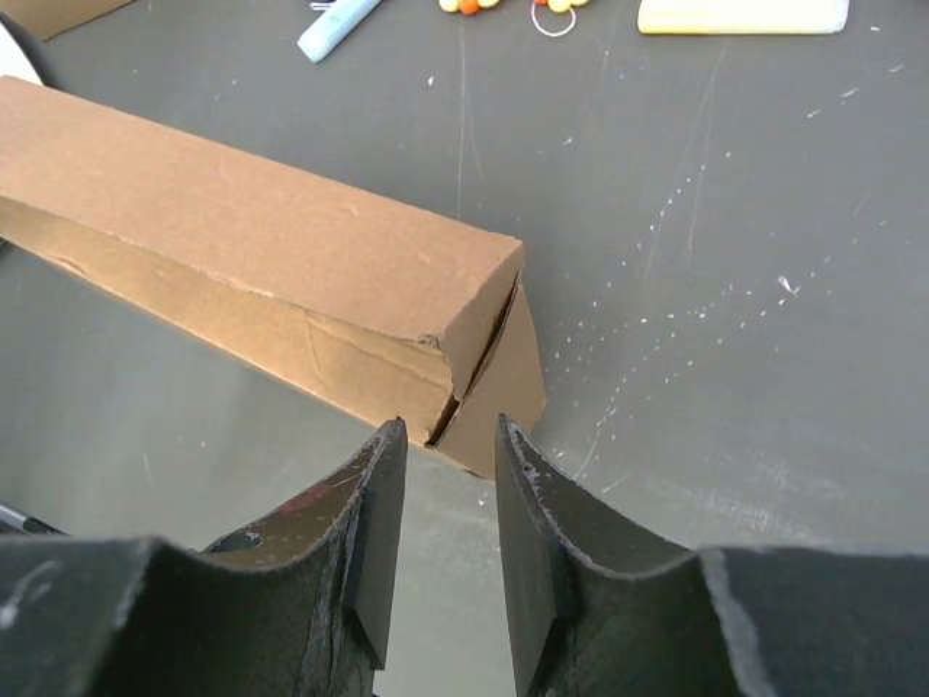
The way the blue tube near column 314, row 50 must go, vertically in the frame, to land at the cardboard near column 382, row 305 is down.
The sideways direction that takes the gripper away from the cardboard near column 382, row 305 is right.
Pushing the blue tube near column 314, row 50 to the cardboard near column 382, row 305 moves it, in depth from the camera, closer
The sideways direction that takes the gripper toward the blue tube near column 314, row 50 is left.
